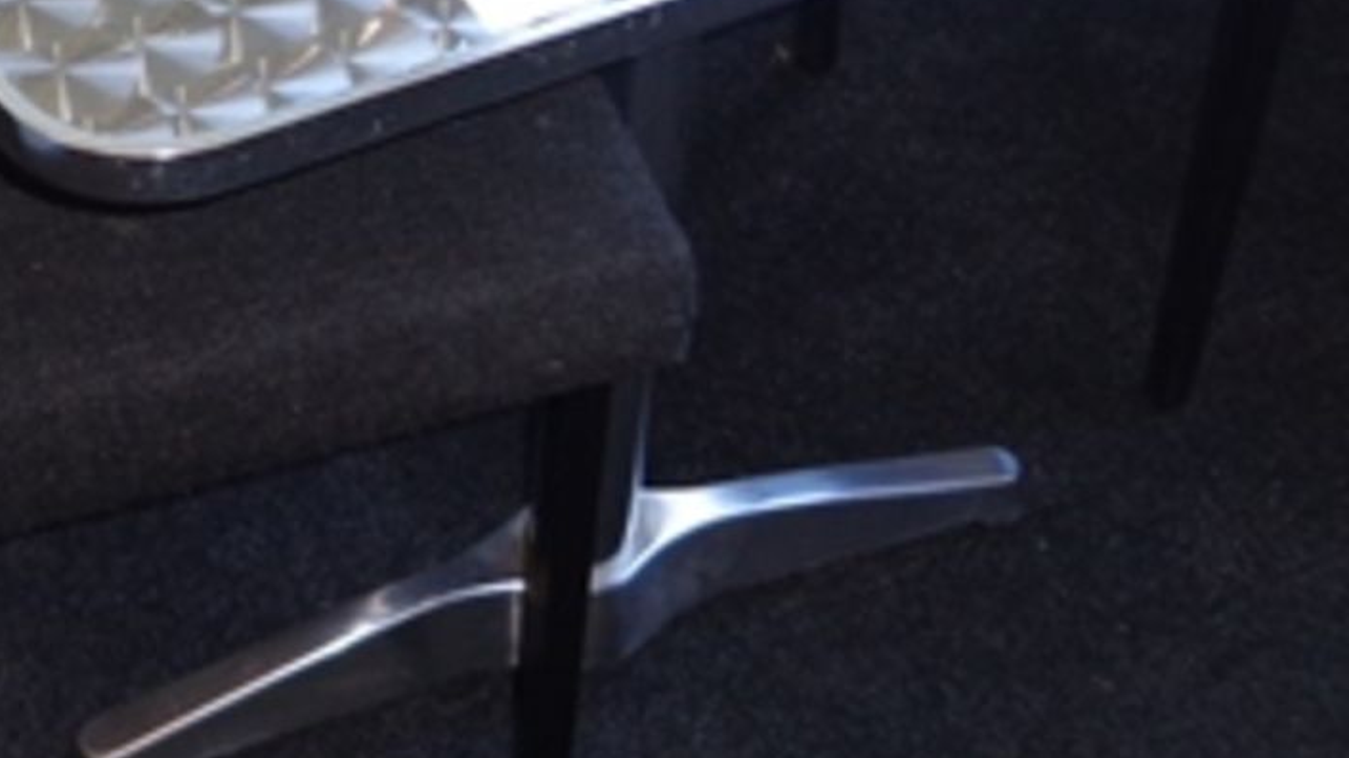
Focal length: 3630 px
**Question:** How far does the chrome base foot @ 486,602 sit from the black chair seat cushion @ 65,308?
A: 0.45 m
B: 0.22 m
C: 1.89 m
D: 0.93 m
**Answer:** A: 0.45 m

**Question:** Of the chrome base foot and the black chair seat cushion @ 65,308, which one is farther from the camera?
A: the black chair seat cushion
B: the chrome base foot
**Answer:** B: the chrome base foot

